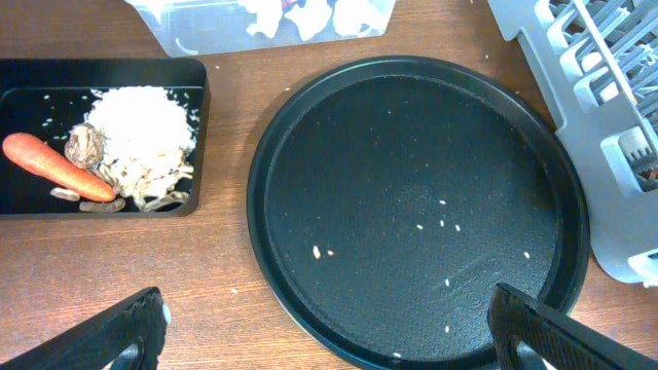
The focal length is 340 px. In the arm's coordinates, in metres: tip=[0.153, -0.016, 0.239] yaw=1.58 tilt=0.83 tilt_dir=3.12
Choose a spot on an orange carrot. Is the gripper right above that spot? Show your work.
Orange carrot: pixel (28, 152)
Going straight down, the gripper lands at: (321, 313)
Error right in the image ≈ -0.306 m
Error up in the image ≈ 0.151 m
Image right, in the arm's axes = (cos(yaw), sin(yaw)) = (cos(1.58), sin(1.58)) = (-0.009, 1.000)
Image up, in the arm's axes = (-sin(yaw), cos(yaw)) = (-1.000, -0.009)
Move = error right × image right + error up × image up = -0.306 × (-0.009, 1.000) + 0.151 × (-1.000, -0.009) = (-0.148, -0.307) m
Goal = tip + move = (0.153, -0.016) + (-0.148, -0.307) = (0.005, -0.323) m
Distance to move = √((-0.148)² + (-0.307)²) = 0.341 m
Lined up (within 0.02 m)? 0.341 ≥ 0.02, so no
